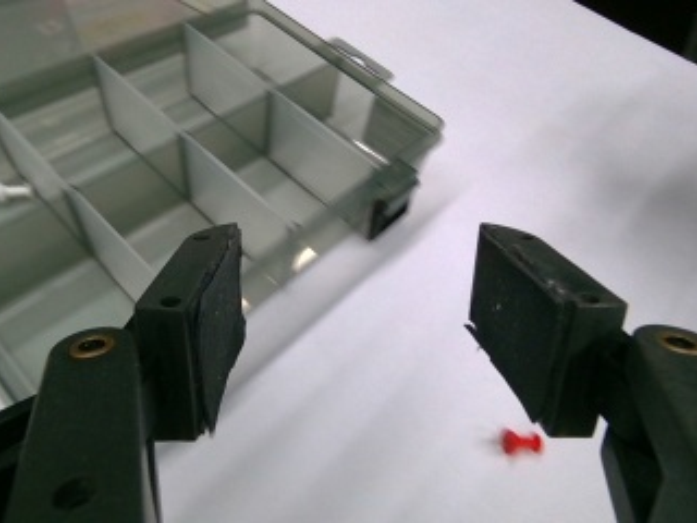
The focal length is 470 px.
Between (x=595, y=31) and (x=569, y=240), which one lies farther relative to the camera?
(x=595, y=31)

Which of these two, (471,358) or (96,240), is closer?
(96,240)

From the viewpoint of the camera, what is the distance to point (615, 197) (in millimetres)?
280

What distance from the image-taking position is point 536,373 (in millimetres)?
82

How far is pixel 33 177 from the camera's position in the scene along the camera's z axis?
0.189 meters

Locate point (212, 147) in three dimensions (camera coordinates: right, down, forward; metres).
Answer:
(-0.059, -0.050, 0.204)

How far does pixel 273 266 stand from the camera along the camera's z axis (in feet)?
0.571

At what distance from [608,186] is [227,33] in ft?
0.769

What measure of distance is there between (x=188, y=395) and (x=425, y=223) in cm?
18.3

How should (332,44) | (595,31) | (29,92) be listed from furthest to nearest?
(595,31) > (332,44) > (29,92)

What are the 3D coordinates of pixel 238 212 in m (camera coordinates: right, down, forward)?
(-0.045, -0.020, 0.189)

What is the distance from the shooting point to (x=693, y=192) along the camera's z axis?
297 millimetres

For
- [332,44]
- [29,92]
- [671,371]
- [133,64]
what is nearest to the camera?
[671,371]

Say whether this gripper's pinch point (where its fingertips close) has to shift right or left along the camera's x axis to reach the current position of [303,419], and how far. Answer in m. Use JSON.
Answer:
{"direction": "left", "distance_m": 0.022}

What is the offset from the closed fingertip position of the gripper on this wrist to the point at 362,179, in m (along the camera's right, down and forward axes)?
(0.000, -0.034, 0.076)

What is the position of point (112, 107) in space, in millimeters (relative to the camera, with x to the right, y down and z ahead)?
(-111, -72, 217)

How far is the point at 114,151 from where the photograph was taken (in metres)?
0.224

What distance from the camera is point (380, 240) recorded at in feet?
0.744

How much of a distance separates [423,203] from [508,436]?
119mm

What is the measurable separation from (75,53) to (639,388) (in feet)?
0.989

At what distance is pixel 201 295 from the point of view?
0.074 metres

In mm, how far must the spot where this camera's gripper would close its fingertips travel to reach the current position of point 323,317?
90

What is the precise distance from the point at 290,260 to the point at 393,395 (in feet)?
0.216

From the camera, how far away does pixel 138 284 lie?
164 millimetres

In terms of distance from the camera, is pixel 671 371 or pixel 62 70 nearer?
pixel 671 371

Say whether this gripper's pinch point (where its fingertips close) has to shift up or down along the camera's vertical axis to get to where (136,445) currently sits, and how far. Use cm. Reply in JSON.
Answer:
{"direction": "down", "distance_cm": 1.8}

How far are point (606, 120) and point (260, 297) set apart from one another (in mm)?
271
